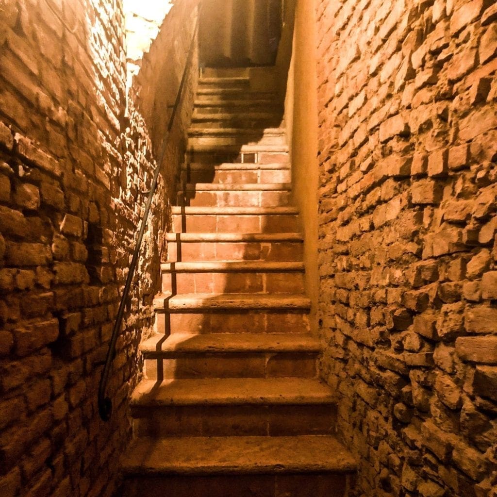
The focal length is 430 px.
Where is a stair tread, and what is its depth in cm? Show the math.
Pixel: (238, 455)
Edges: (124, 458), (351, 455)
Size in pixels = √((351 − 124)² + (458 − 455)²) = 227 px
Actual size ≈ 94.0 cm
Depth = focal length × actual size / size in pixels = 430 × 94.0 / 227 = 178.1 cm
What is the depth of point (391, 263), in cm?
148.7
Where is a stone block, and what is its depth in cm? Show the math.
Pixel: (37, 156)
Edges: (14, 137), (61, 173)
Size in pixels = √((61 − 14)² + (173 − 137)²) = 59 px
Actual size ≈ 16.9 cm
Depth = focal length × actual size / size in pixels = 430 × 16.9 / 59 = 123.2 cm
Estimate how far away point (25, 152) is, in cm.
118.4
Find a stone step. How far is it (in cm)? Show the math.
Pixel: (232, 407)
Edges: (132, 407), (335, 407)
Size in pixels = 335 − 132 = 203 px
Actual size ≈ 90.6 cm
Depth = focal length × actual size / size in pixels = 430 × 90.6 / 203 = 191.9 cm
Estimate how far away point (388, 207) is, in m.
1.502
